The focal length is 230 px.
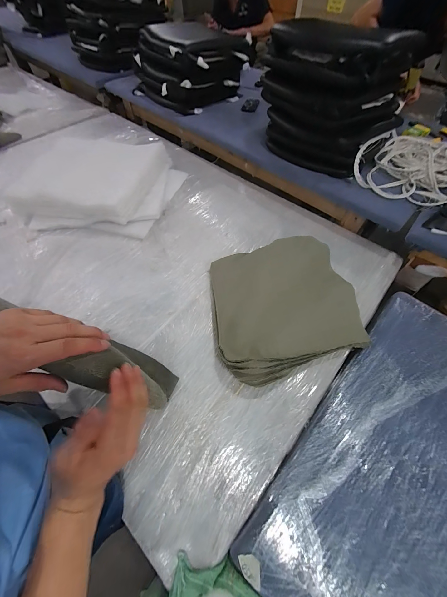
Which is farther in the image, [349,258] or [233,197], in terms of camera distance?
[233,197]

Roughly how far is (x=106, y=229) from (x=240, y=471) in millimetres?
967

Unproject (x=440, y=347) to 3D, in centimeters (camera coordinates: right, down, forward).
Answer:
(65.3, 14.7, 68.7)

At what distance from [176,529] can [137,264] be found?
0.77m

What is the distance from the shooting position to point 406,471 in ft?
1.74

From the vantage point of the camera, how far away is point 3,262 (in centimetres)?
88.4

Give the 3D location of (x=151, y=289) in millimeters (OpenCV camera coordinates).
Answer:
(-258, -32, 820)

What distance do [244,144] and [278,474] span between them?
1.34 meters

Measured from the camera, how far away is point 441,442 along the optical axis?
1.851 feet

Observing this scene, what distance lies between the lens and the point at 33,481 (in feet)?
0.90

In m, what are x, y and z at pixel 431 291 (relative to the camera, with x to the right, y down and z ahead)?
(1.462, -0.049, 1.606)

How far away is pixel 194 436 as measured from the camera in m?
0.58

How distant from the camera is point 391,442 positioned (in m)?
0.56

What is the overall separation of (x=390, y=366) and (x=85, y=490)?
0.75 m

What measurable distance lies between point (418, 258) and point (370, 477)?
758 millimetres

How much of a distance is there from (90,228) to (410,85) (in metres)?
1.68

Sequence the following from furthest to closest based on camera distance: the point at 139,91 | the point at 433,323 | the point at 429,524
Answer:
the point at 139,91 → the point at 433,323 → the point at 429,524

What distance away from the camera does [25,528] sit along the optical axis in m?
0.25

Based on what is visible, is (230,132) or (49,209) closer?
(49,209)

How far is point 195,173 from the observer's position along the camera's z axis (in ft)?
3.95

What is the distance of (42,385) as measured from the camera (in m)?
0.29

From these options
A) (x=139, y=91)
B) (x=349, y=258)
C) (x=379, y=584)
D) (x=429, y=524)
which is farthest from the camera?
(x=139, y=91)
